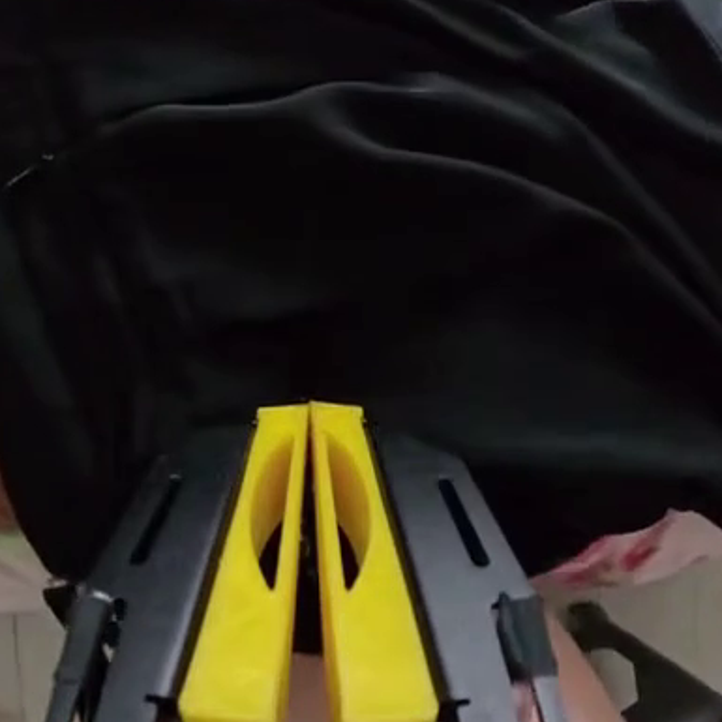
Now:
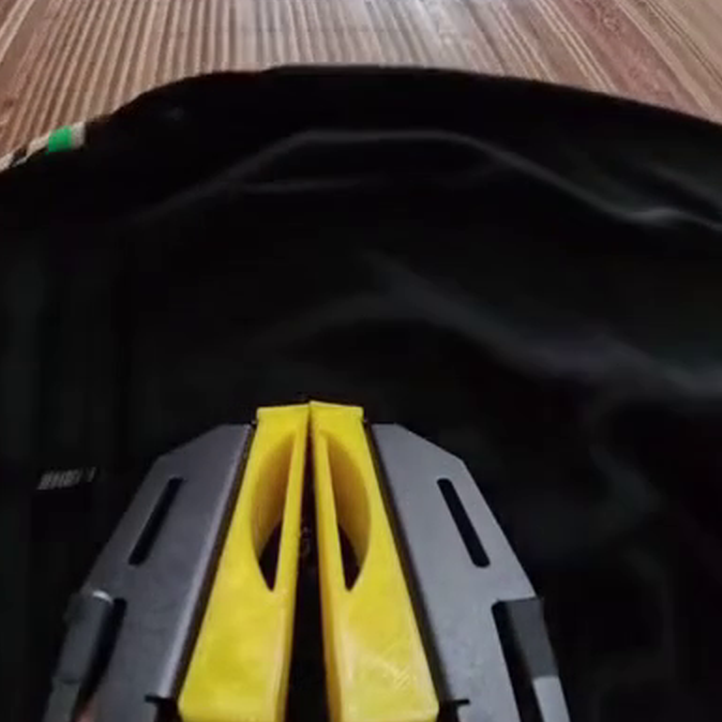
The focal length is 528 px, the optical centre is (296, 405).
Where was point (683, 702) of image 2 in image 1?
[461, 139]
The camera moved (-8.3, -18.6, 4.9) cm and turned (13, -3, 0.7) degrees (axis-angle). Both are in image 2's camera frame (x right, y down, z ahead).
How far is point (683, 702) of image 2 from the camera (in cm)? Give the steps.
Match in image 1: (461, 139)
Lens distortion: too large to triangulate
Depth ≈ 16.2 cm
